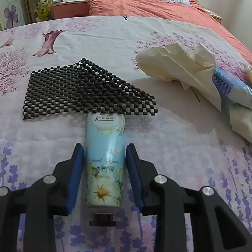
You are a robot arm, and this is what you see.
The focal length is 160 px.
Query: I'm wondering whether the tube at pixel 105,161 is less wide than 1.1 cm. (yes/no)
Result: No
